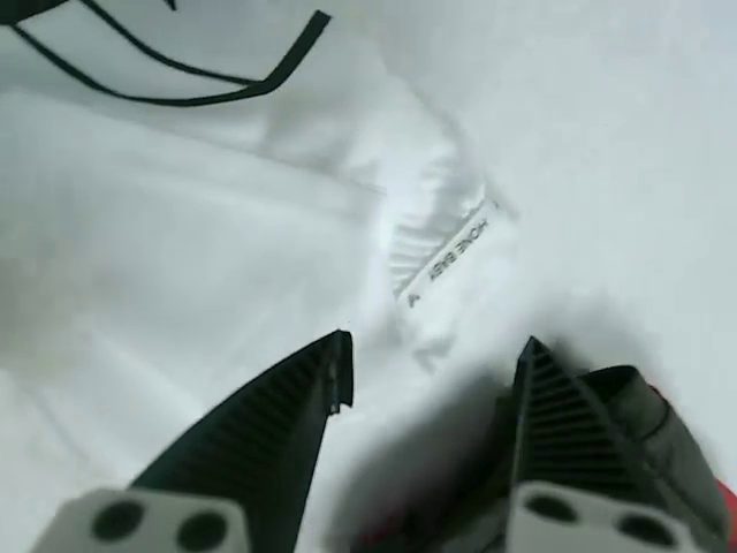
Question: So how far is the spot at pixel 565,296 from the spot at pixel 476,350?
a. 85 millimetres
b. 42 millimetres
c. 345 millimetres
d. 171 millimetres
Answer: b. 42 millimetres

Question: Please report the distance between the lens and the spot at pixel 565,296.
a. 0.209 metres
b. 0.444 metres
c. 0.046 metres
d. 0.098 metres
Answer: a. 0.209 metres

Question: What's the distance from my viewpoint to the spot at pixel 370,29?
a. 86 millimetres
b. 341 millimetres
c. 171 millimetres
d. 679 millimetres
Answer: c. 171 millimetres

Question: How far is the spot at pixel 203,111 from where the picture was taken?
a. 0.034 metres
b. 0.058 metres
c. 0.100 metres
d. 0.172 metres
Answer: d. 0.172 metres

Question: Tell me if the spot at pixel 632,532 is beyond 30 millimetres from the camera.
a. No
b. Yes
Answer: b. Yes

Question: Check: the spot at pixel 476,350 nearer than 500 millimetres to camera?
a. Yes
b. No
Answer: a. Yes

